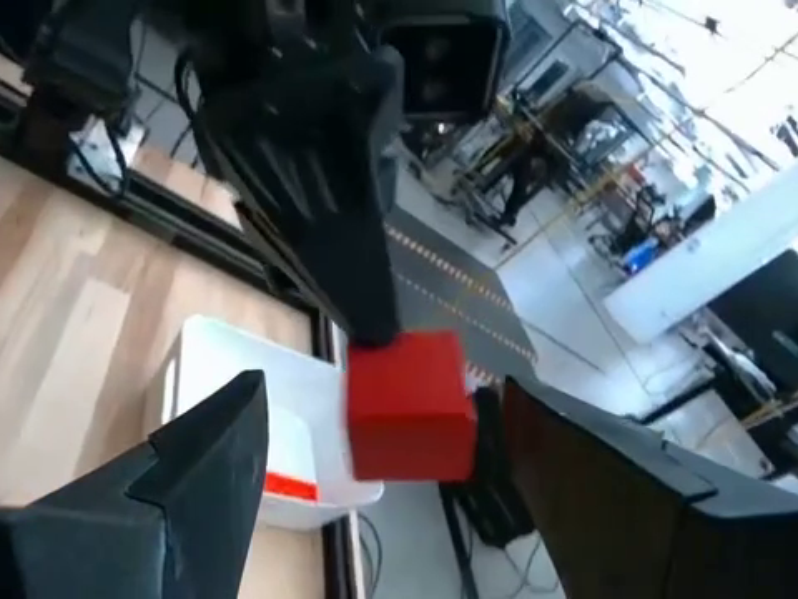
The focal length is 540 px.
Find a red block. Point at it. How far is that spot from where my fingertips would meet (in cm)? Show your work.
Where the fingertips would meet: at (392, 395), depth ≈ 10.9 cm
Red block: at (411, 416), depth ≈ 13.2 cm
Forward = object depth - fingertip depth = 13.2 - 10.9 = 2.3 cm
Right of the fingertips ≈ 0.7 cm
Down from the fingertips ≈ 0.9 cm
Total distance = √(forward² + right² + down²) = √(2.3² + 0.7² + 0.9²) = 2.6 cm
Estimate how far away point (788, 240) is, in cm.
362.1
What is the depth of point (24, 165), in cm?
55.7
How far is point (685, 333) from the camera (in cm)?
435.1
